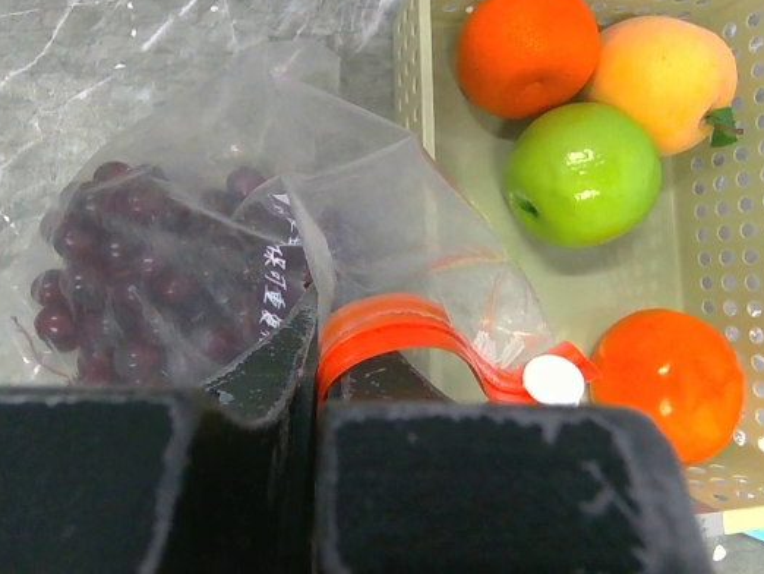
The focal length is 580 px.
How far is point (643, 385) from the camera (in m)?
0.303
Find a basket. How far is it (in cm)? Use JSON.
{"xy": [758, 237], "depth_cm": 31.5}
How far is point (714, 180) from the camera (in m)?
0.344
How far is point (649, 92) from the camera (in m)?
0.306
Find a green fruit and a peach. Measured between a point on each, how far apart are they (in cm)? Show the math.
Green fruit: at (581, 173), depth ≈ 28.7 cm
Peach: at (662, 81), depth ≈ 30.2 cm
Gap across the image ≈ 7.0 cm
Depth gap = 30.2 − 28.7 = 1.5 cm
Straight-line distance = √(gap across the image² + depth gap²) = √(7.0² + 1.5²) = 7.2 cm
